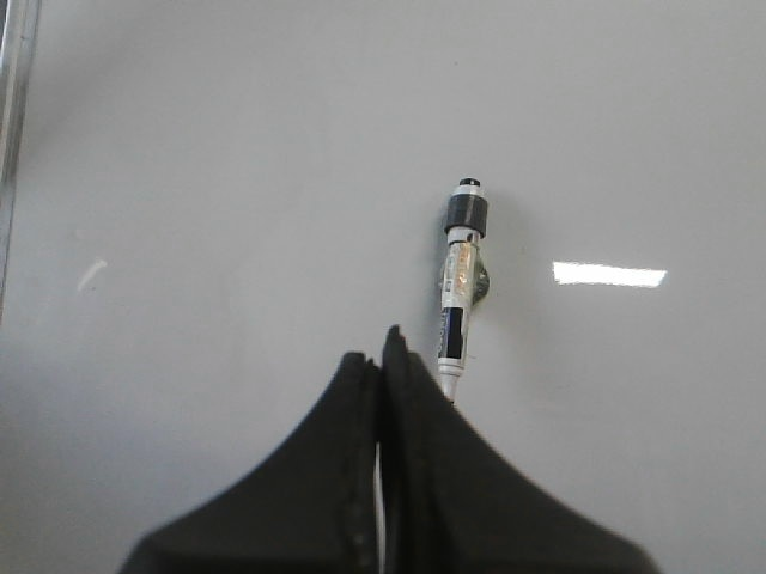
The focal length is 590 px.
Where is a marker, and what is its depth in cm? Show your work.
Position in the image: (459, 287)
Edge pixels: (442, 288), (478, 291)
Apparent size = √((478 − 442)² + (291 − 288)²) = 36 px
Actual size ≈ 2.2 cm
Depth = focal length × actual size / apparent size = 590 × 2.2 / 36 = 36.1 cm
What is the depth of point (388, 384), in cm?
11.5
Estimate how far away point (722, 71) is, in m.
0.358
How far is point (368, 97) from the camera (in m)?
0.375
